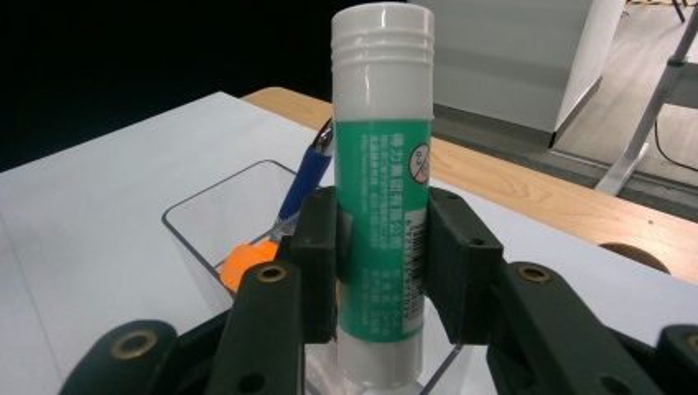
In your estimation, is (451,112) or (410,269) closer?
(410,269)

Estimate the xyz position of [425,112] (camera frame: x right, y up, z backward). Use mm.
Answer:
(18, 20, -84)

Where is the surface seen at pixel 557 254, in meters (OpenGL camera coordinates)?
(0.148, -0.041, -0.252)

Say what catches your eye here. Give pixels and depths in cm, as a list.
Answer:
- box (204, 223): 17.4 cm

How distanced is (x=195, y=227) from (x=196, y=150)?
27.2 cm

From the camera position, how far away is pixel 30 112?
0.72 meters

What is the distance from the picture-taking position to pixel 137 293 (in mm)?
253

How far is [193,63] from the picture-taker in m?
0.96

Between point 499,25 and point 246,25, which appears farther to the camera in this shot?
point 499,25

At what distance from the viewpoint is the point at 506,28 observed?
1.38 meters

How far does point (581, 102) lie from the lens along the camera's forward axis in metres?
1.68

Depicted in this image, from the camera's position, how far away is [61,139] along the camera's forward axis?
780 mm

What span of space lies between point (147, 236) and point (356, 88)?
0.29m

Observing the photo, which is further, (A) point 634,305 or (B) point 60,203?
(B) point 60,203

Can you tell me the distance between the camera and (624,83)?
77.14 inches

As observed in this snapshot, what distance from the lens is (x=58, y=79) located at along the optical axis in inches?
29.06

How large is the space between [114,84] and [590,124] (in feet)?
6.04

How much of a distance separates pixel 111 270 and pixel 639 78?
102.95 inches
